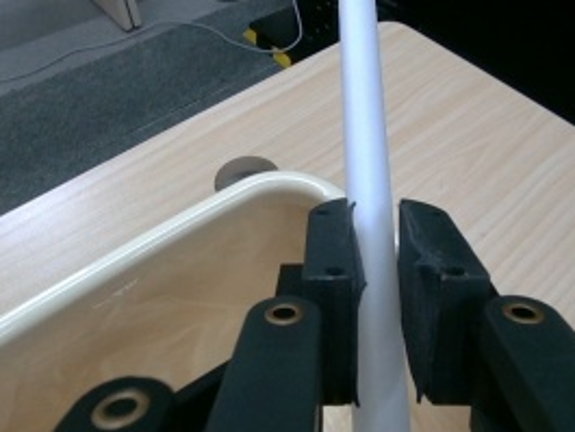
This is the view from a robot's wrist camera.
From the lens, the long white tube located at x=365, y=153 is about 11.8cm away.
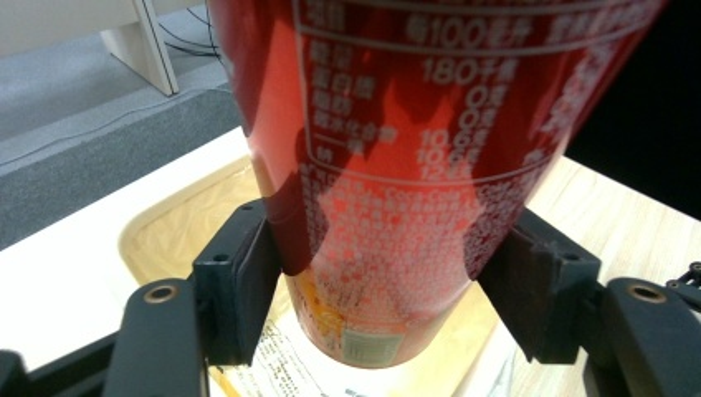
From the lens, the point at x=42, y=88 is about 153.2cm away.
